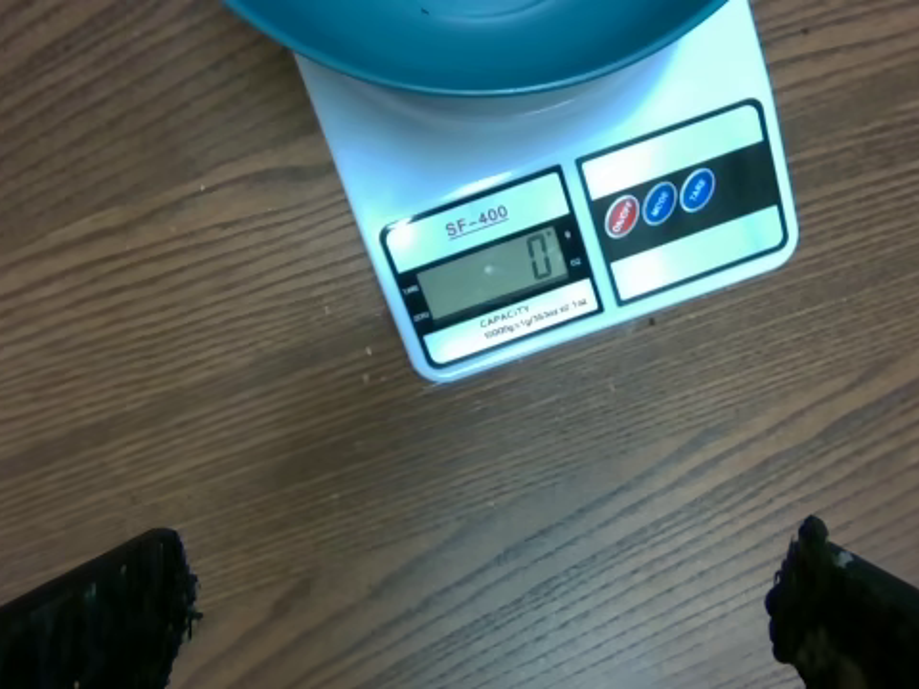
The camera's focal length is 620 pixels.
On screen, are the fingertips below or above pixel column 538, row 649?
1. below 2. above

2.

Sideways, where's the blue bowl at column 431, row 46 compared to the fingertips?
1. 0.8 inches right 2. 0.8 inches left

2.

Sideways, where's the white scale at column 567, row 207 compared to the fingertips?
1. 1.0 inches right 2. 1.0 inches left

1.

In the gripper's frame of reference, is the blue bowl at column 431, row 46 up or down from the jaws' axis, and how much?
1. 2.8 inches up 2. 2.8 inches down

1.

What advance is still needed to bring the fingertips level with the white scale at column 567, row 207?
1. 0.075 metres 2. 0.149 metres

2.

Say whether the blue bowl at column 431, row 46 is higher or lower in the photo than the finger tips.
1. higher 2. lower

1.

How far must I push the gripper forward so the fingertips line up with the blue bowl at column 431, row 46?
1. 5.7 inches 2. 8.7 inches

1.

